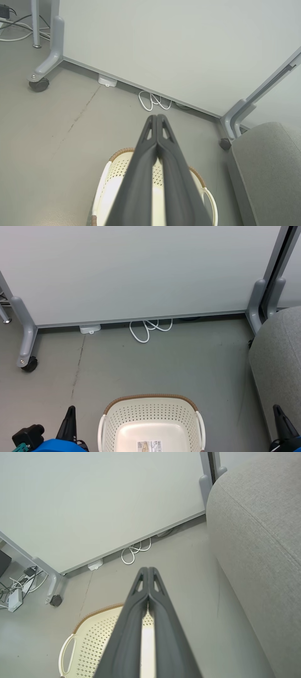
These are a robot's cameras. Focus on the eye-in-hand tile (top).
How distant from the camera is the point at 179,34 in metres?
0.602

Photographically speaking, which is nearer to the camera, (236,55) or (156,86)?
(236,55)

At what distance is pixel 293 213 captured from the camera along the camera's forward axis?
37.0 centimetres

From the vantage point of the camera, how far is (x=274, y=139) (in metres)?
0.505

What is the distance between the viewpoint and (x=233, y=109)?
0.852m

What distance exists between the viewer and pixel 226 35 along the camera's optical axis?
1.933 feet

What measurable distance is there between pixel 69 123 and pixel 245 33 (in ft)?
2.535

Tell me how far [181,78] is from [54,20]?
1.907 feet

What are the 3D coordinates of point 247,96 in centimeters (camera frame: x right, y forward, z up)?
(52.5, 78.8, 8.8)

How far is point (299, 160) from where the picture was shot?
419 millimetres

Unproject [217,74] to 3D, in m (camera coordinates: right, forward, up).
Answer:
(0.326, 0.712, 0.184)

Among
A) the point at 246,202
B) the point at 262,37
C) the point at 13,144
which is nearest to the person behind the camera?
the point at 13,144

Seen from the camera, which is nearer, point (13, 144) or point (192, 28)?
point (13, 144)

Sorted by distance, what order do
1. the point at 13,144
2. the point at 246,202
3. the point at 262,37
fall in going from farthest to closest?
1. the point at 262,37
2. the point at 246,202
3. the point at 13,144

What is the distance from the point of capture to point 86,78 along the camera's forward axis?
30.96 inches

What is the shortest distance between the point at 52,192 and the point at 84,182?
3.20 inches

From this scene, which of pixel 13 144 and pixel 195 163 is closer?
pixel 13 144

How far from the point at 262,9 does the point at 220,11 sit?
0.516 ft

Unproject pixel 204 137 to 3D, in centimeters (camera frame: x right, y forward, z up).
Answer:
(29.9, 82.6, -13.7)

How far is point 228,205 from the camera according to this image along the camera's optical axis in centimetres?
59.9

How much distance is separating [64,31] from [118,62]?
0.247 metres

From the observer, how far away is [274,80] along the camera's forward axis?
70.5 cm

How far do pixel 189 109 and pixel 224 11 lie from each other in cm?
54.6
